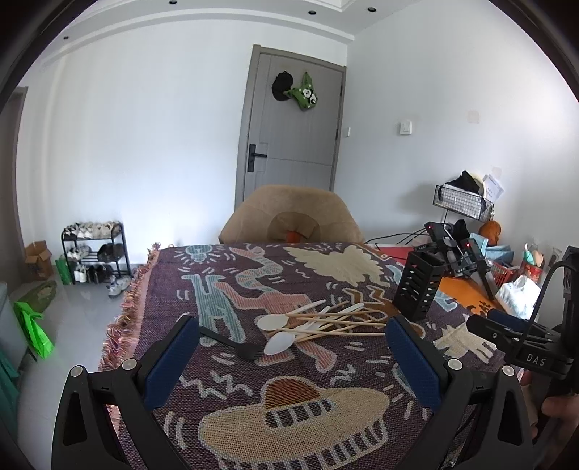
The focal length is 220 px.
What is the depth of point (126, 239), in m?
1.563
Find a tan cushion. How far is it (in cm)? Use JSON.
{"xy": [274, 211], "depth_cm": 89.1}
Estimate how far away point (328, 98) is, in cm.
161.8
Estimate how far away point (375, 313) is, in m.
0.401
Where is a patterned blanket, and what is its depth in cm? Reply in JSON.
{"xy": [332, 402], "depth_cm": 21.9}
